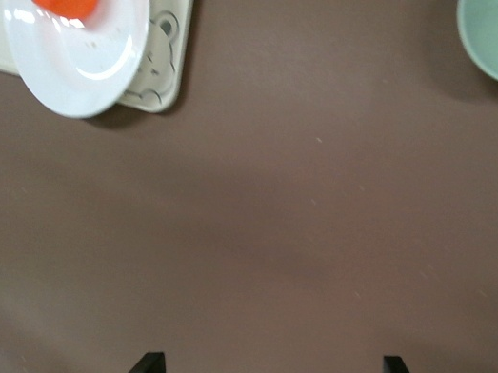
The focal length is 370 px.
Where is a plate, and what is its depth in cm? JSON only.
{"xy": [77, 66], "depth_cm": 47.1}
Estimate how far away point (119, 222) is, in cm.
48.6
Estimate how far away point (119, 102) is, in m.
0.455
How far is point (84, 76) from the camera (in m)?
0.469
